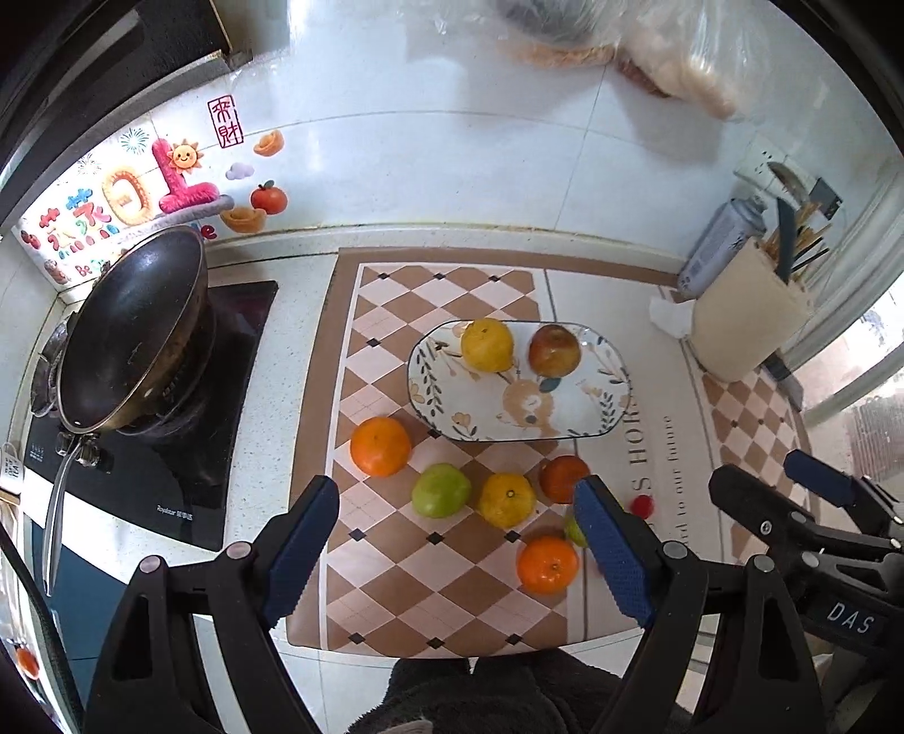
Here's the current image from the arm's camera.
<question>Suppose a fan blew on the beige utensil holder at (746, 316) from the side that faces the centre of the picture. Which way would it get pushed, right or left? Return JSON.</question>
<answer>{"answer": "right"}</answer>
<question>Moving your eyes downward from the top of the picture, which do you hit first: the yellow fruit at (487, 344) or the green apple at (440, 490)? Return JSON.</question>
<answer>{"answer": "the yellow fruit"}</answer>
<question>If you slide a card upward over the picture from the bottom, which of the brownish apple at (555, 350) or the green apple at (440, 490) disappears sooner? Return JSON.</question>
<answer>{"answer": "the green apple"}</answer>
